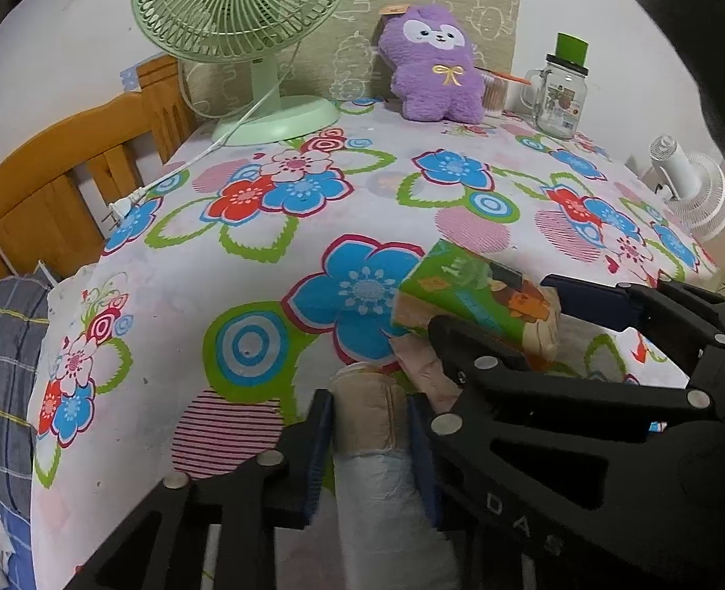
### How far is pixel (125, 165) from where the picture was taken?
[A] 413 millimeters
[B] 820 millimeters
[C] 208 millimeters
[A] 413 millimeters

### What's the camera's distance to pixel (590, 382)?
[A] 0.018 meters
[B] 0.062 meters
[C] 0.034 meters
[B] 0.062 meters

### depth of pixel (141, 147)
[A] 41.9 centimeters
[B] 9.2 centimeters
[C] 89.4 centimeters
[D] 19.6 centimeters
[A] 41.9 centimeters

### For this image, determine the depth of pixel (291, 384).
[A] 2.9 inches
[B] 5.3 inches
[B] 5.3 inches

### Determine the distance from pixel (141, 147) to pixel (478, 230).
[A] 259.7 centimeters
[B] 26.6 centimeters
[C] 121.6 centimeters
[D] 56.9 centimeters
[D] 56.9 centimeters

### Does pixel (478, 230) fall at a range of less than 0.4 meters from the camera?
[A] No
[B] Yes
[B] Yes

